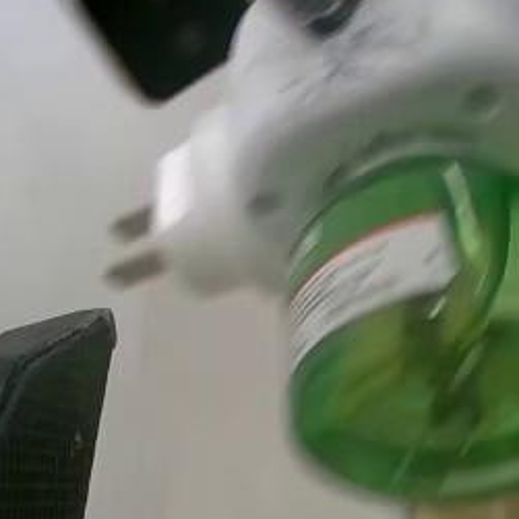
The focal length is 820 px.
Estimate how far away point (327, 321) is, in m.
0.095
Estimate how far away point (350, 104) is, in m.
0.106
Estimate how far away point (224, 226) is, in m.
0.120
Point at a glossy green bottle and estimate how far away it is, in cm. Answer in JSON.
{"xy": [472, 311], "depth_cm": 9.2}
